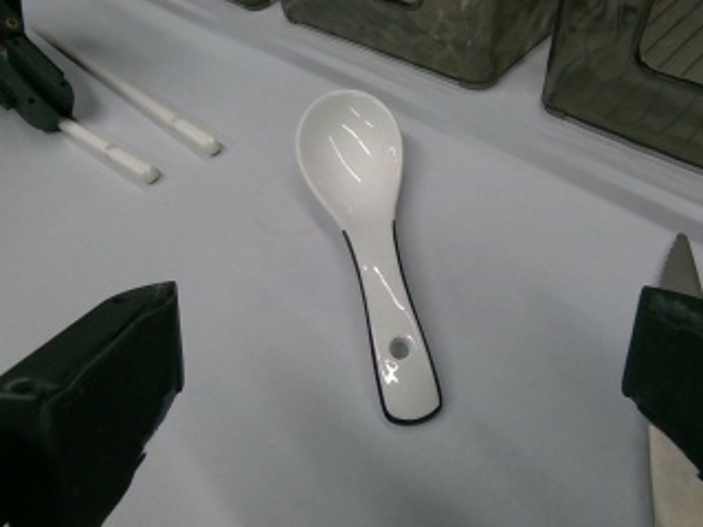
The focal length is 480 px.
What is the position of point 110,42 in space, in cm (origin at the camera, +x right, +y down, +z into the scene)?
(-16.1, -14.8, 31.8)

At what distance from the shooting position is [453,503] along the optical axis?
0.121 m

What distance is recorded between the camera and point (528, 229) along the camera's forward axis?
0.169 m

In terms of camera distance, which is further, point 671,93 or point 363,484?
point 671,93

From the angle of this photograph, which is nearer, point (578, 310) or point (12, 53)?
point (578, 310)

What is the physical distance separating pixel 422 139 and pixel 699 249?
0.110 metres

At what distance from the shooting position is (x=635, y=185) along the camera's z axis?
6.79 inches

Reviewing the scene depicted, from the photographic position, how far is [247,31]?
295 millimetres

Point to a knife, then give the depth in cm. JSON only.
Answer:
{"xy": [682, 273], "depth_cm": 14.8}

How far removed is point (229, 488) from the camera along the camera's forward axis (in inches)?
5.23

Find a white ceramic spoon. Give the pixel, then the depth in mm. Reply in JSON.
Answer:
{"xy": [354, 154], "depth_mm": 198}

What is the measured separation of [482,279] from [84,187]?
0.618 ft

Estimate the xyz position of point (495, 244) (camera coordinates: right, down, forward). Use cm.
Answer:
(5.0, -0.7, 16.7)

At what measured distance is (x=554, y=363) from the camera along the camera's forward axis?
0.454 feet

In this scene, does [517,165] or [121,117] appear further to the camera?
[121,117]

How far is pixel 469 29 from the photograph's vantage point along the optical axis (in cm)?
20.3

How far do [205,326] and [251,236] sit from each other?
4.1 cm

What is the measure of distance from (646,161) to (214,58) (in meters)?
0.233

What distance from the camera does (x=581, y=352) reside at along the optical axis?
139 mm
